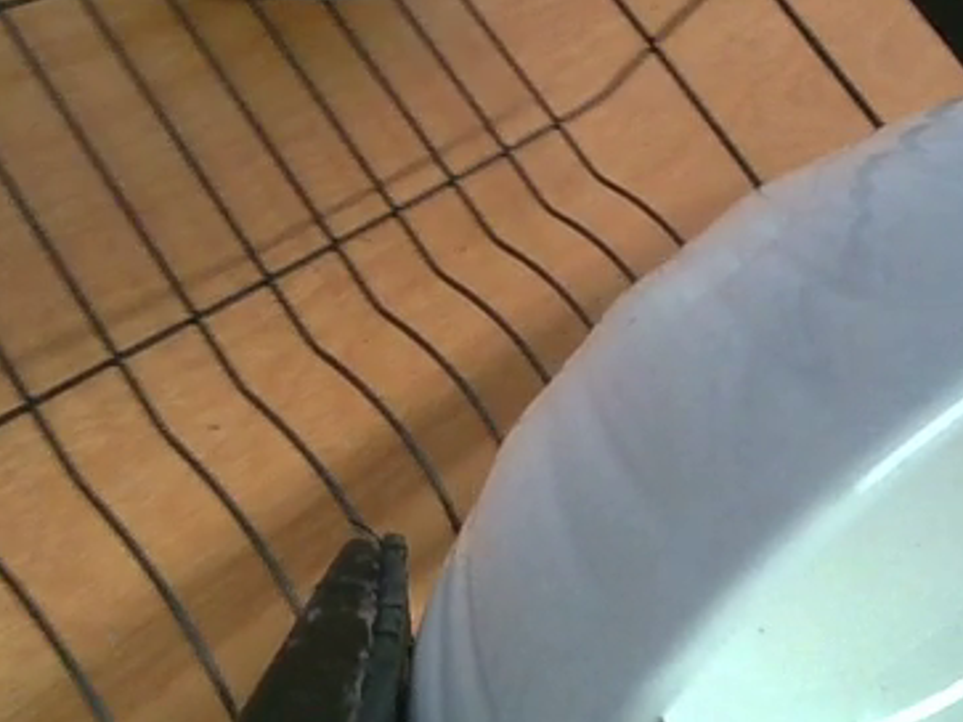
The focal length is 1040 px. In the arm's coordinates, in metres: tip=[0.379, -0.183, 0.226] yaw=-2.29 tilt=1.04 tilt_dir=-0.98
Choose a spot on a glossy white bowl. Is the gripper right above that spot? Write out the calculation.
Glossy white bowl: at (921, 357)
Where the gripper would land: (451, 599)
Gap right in the image: about 0.002 m
Gap up in the image: about 0.003 m
Image right, in the arm's axes = (cos(yaw), sin(yaw)) = (cos(-2.29), sin(-2.29)) = (-0.659, -0.752)
Image up, in the arm's axes = (-sin(yaw), cos(yaw)) = (0.752, -0.659)
Move = gap right * image right + gap up * image up = 0.002 * (-0.659, -0.752) + 0.003 * (0.752, -0.659) = (0.001, -0.003) m
Goal = tip + move = (0.379, -0.183) + (0.001, -0.003) = (0.380, -0.186) m
Distance to move = sqrt(0.001^2 + (-0.003)^2) = 0.003 m
Lined up (within 0.02 m)? 0.003 < 0.02, so yes
